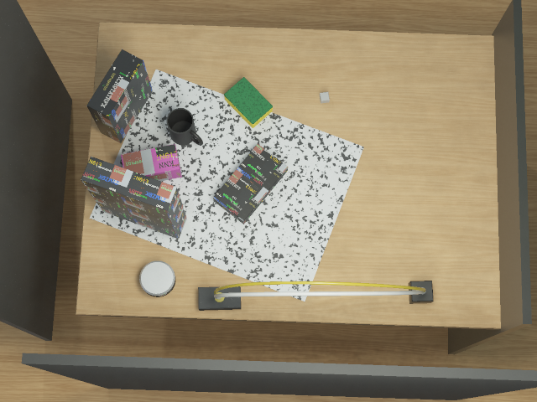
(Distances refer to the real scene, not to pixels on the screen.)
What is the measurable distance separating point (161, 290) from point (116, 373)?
29.0cm

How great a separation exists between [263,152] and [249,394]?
894 mm

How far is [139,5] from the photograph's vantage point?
10.505 ft

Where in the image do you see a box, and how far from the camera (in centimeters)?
(120, 96), 221.3 centimeters

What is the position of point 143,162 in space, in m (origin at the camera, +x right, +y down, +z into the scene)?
(-0.301, -0.092, 2.313)

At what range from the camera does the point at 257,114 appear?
7.830ft

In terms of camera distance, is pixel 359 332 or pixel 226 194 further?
pixel 359 332

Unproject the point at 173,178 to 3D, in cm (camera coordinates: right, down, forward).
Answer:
(-23.7, -5.5, 238.3)

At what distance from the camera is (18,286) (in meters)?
2.508

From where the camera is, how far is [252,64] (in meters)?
2.460

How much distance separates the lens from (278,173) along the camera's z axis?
2.350 metres

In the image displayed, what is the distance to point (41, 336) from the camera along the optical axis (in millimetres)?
2797

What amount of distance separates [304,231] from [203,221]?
249 mm

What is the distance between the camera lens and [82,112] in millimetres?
3111

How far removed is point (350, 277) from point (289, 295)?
0.980ft

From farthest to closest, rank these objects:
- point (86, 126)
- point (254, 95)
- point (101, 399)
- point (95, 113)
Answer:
1. point (86, 126)
2. point (101, 399)
3. point (254, 95)
4. point (95, 113)

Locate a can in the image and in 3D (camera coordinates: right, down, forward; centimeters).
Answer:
(157,279), at (-26.6, 18.8, 229.1)

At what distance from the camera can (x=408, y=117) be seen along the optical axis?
2.431 meters

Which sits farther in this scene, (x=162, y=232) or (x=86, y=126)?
(x=86, y=126)
